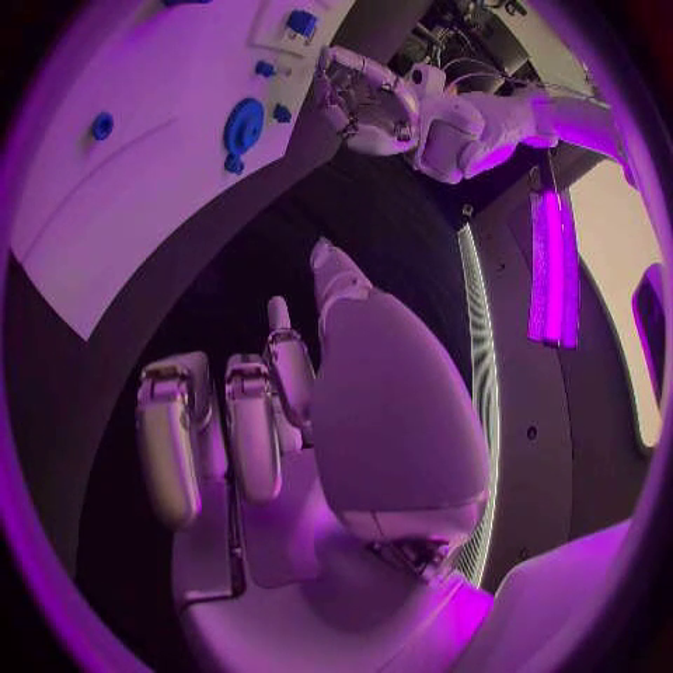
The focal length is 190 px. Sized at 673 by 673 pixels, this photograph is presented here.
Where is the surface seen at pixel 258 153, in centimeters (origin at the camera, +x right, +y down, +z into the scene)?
(-11.7, -23.2, 23.0)

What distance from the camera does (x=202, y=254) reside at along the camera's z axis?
265 millimetres

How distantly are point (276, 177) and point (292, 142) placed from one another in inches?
2.94

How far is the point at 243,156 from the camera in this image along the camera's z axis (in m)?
0.202

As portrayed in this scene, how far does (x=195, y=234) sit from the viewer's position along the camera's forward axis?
0.712 feet

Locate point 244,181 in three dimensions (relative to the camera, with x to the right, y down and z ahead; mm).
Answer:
(-147, -209, 255)

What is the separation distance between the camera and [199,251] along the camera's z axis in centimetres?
25.2

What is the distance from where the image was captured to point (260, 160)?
0.247 metres

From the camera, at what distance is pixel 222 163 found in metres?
0.174

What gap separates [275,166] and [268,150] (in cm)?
7.0

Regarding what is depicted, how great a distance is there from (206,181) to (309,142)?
1.055 feet

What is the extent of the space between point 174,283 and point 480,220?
3226 millimetres

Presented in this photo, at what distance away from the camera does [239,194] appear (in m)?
0.264

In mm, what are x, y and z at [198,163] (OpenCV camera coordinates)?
(-144, -150, 138)

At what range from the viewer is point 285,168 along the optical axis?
14.24 inches

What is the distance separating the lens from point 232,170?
0.186 m

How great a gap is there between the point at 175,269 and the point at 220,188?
0.375 feet
